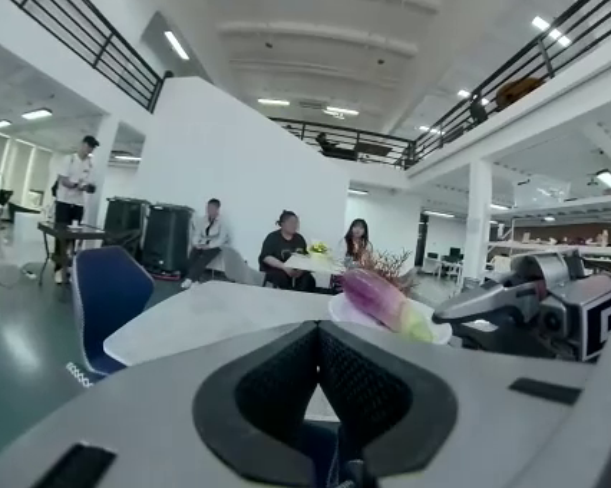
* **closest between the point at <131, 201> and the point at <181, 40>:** The point at <131, 201>
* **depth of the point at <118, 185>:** 17.5 feet
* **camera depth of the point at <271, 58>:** 17.9 feet
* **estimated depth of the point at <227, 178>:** 11.4 feet
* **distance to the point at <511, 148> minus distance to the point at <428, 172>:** -6.8 feet
